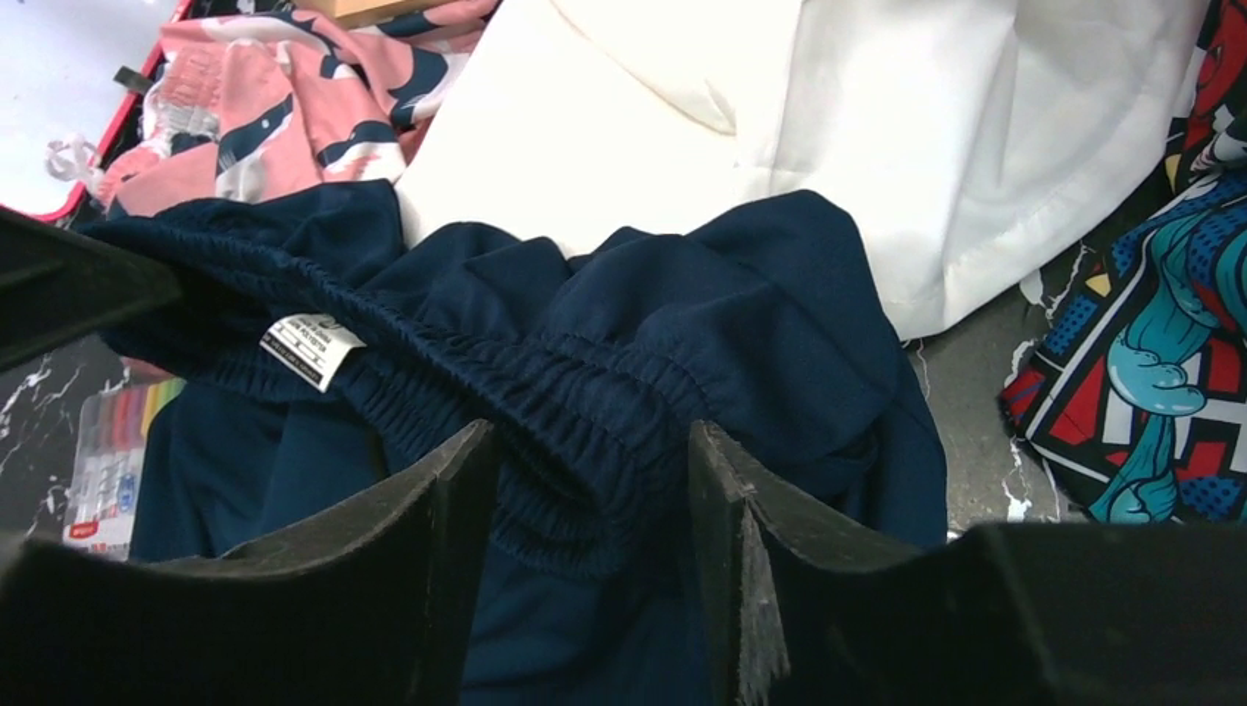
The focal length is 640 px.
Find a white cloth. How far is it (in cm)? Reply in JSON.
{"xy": [963, 113], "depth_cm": 23.7}
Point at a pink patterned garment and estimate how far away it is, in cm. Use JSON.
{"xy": [291, 102], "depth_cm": 35.6}
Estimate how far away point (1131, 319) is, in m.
0.215
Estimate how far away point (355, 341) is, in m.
0.219
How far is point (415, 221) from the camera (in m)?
0.292
